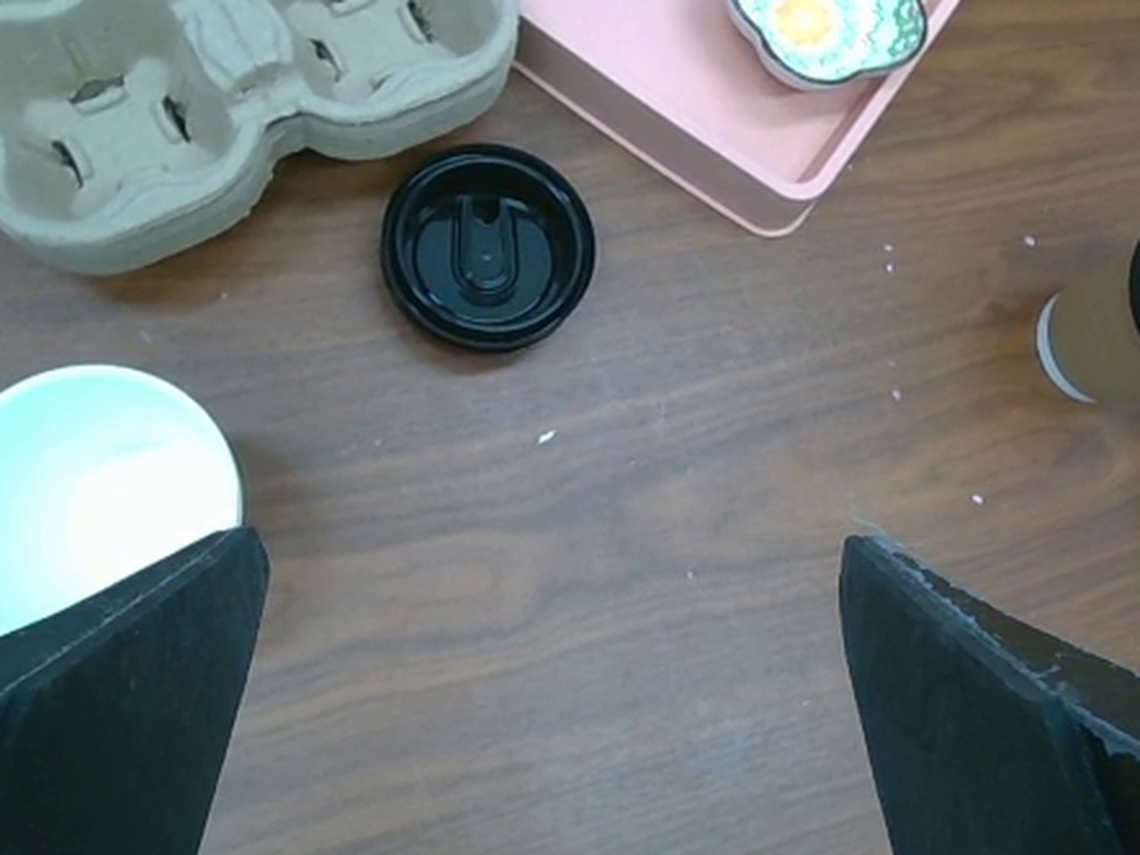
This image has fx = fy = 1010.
teleop here, will the black lid at (487, 233) fit between the pads at 60mm open? Return JSON.
Answer: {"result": false}
Compute the depth of the black lid at (487, 233) in camera coordinates. Answer in millimetres. Roughly is fine. Return JSON.
Answer: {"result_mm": 440}
